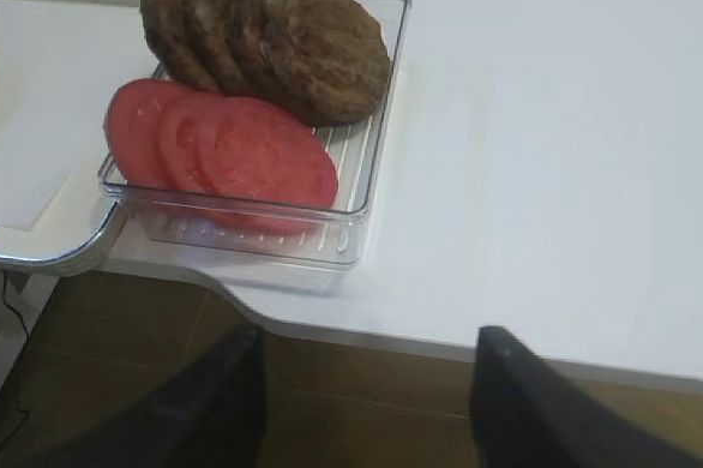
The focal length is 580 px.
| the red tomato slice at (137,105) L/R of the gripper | left |
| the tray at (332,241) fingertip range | 8.0in |
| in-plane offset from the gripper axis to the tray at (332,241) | 0.8in left, 1.9in down |
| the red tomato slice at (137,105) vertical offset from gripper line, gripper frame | 1.0in up |
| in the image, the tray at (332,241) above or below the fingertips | above |
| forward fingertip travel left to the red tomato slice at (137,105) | 7.7in |
